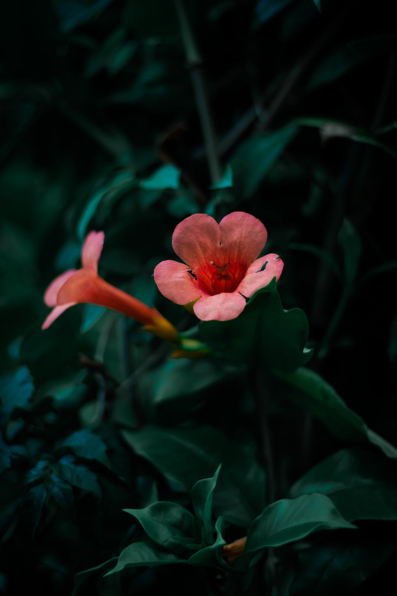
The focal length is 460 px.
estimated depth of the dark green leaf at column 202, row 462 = 0.192 meters
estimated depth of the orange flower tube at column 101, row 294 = 0.187 meters
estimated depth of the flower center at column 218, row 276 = 0.176 meters
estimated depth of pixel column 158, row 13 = 0.263 meters
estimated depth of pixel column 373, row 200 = 0.248 meters
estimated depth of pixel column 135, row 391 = 0.254 meters
